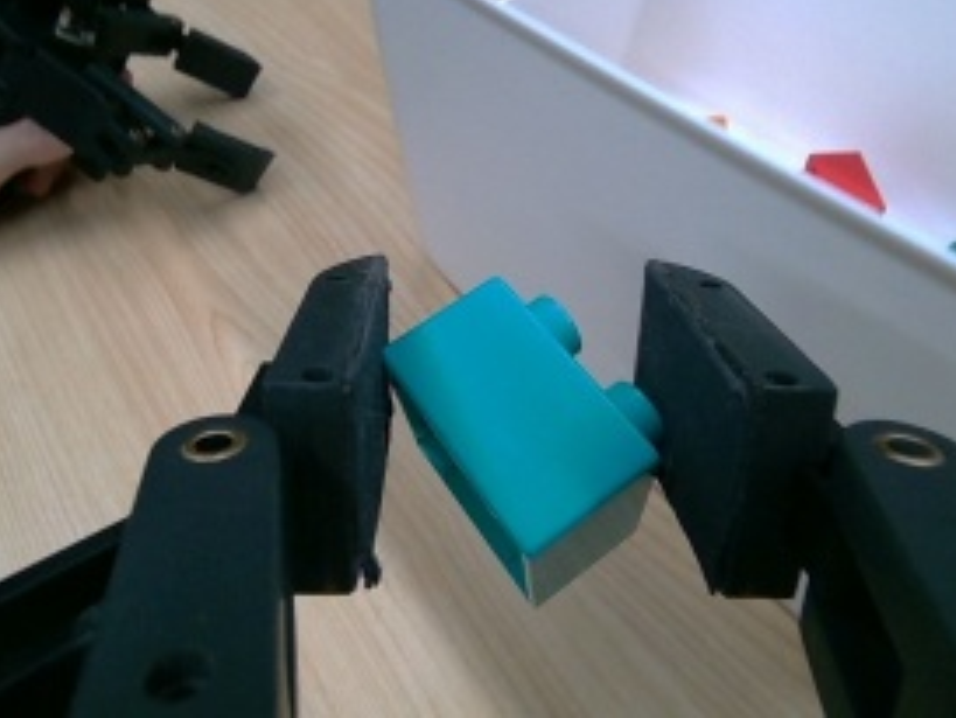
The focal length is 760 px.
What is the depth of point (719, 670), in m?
0.211
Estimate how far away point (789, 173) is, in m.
0.122
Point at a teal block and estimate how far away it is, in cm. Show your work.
Position in the image: (520, 432)
Endpoints: (450, 304), (619, 545)
Span in the image = sqrt((619 - 450)^2 + (545 - 304)^2) = 294 px
True span: about 3.9 cm
Depth = focal length * true span / span in the image = 760 * 3.9 / 294 = 10.1 cm
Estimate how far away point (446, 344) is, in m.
0.102
